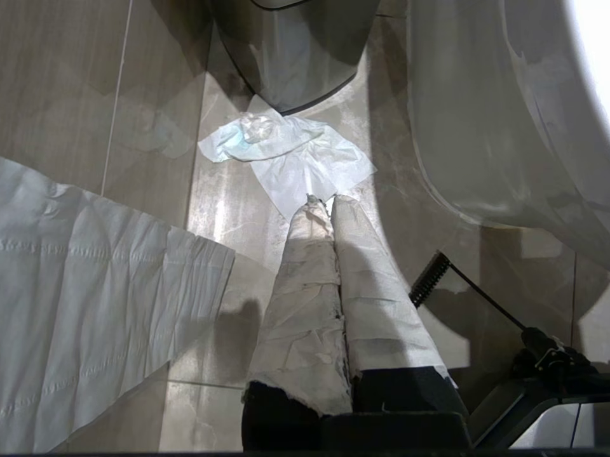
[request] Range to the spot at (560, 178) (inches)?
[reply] It's roughly 11.7 in from the lens.
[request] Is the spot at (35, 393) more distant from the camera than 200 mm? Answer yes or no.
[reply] No
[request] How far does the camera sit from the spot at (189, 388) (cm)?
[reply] About 61.9 cm from the camera.
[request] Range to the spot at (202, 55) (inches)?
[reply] I'd say 25.5 in.
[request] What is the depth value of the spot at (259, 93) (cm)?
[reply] 63.8 cm.
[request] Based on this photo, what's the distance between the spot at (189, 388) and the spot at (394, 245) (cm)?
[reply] That's roughly 39.0 cm.
